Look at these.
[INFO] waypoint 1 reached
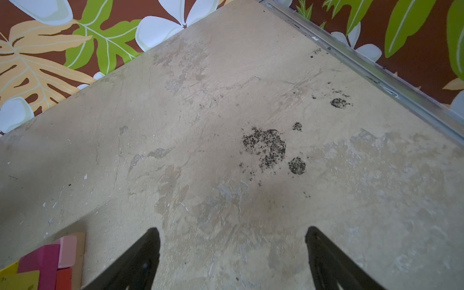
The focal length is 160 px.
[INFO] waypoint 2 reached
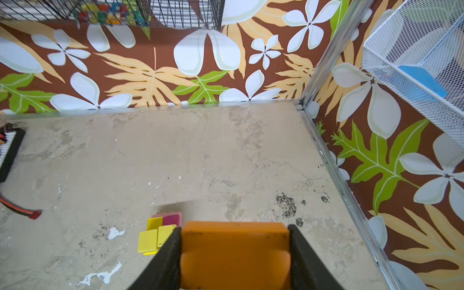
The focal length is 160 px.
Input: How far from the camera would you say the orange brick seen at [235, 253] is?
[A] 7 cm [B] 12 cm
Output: A
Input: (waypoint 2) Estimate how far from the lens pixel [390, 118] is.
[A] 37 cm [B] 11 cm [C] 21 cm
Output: A
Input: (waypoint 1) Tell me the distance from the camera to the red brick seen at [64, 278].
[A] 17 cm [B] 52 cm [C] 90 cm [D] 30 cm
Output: A
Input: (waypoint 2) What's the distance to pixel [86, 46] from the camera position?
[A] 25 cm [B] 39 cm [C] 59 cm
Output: B
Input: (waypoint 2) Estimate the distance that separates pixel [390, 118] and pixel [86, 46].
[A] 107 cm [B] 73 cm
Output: B
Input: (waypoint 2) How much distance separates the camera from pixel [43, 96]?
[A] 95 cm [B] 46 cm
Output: B
